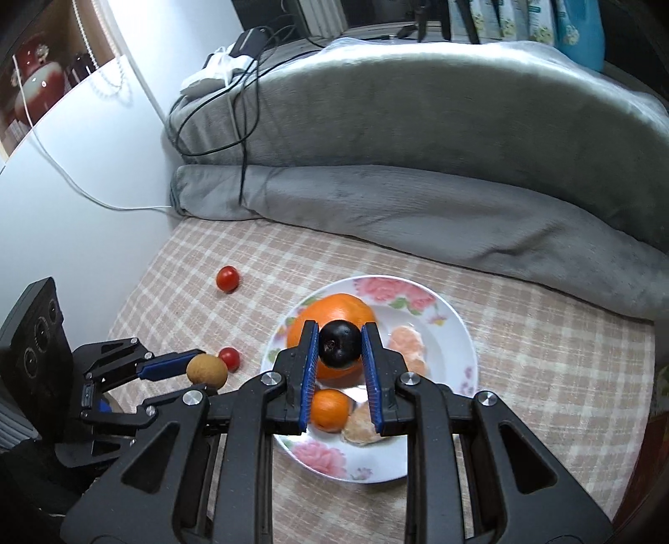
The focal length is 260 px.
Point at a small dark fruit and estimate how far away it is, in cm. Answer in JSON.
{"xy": [340, 339], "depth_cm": 11.7}
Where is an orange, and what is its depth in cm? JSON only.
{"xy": [330, 405], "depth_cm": 17.1}
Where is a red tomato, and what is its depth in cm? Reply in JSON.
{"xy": [228, 355], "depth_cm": 24.1}
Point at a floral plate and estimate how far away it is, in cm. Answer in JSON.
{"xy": [398, 301], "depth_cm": 22.4}
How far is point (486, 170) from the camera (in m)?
0.21
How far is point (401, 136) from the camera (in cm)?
23.0
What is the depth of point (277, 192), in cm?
32.4
